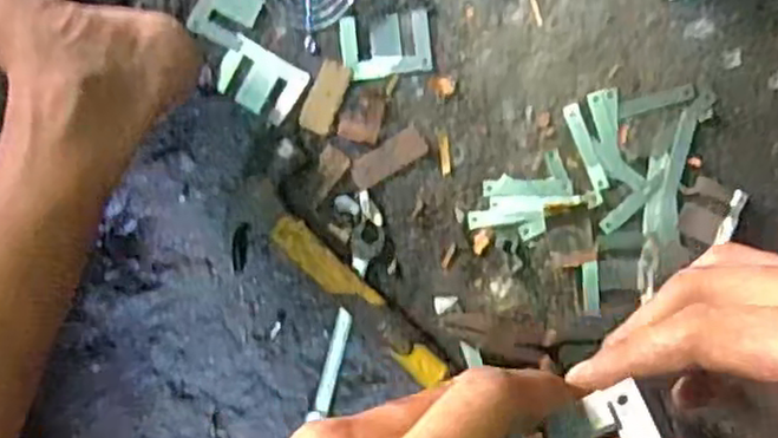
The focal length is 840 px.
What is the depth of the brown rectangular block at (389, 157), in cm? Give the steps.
Opposite edges: (353, 183), (424, 136)
Physical size ≈ 6.2 cm
Size in pixels = √((424 - 353)² + (183 - 136)²) = 85 px
Depth = focal length × physical size / size in pixels = 840 × 6.2 / 85 = 61.3 cm
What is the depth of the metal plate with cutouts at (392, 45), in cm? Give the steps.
Opposite edges: (339, 50), (431, 40)
Physical size ≈ 6.8 cm
Size in pixels = √((431 - 339)² + (50 - 40)²) = 93 px
Depth = focal length × physical size / size in pixels = 840 × 6.8 / 93 = 61.4 cm
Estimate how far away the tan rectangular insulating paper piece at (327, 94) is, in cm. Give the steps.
Opposite edges: (340, 63), (309, 133)
Physical size ≈ 5.7 cm
Size in pixels = √((340 - 309)² + (133 - 63)²) = 77 px
Depth = focal length × physical size / size in pixels = 840 × 5.7 / 77 = 62.2 cm
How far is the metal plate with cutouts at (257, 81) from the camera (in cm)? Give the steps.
Opposite edges: (221, 59), (297, 103)
Physical size ≈ 6.6 cm
Size in pixels = √((297 - 221)² + (103 - 59)²) = 88 px
Depth = focal length × physical size / size in pixels = 840 × 6.6 / 88 = 63.0 cm
